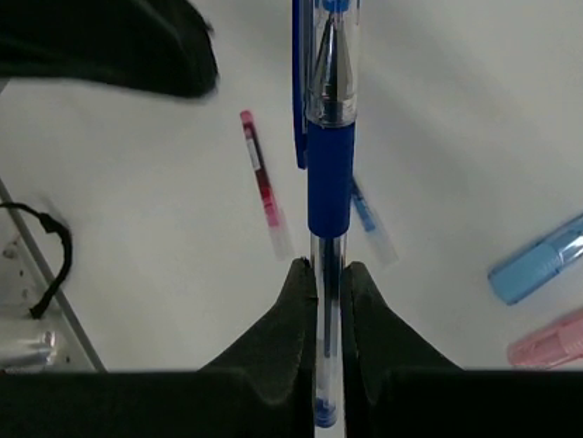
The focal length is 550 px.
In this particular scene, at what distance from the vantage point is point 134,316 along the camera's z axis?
54.8 centimetres

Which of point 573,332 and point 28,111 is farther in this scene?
point 28,111

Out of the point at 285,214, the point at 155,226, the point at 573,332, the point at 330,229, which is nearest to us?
the point at 330,229

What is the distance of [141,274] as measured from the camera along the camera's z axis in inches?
21.67

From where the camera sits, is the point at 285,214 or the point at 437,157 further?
the point at 285,214

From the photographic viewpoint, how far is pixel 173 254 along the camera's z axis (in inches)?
20.95

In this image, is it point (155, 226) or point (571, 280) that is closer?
point (571, 280)

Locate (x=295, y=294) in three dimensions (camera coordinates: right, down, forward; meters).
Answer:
(0.001, 0.016, 0.116)

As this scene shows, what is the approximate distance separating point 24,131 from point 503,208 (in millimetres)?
554

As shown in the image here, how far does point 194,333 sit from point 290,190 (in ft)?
0.513

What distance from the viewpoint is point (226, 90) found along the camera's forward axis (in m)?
0.522

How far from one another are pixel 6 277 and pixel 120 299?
16.8 cm

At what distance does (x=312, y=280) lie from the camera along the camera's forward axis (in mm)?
128

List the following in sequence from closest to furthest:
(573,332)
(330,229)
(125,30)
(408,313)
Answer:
1. (125,30)
2. (330,229)
3. (573,332)
4. (408,313)

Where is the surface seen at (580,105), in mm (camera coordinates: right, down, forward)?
(199, -78, 360)

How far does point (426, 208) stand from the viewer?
1.344 feet

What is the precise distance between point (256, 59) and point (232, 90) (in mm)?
36

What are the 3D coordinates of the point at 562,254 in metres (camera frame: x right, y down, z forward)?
(0.177, 0.024, 0.347)

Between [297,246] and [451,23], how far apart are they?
218 millimetres

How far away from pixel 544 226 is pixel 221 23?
1.160ft

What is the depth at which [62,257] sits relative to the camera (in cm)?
60.8

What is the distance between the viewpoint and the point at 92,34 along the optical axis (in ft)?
0.294

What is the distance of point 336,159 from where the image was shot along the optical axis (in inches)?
4.71
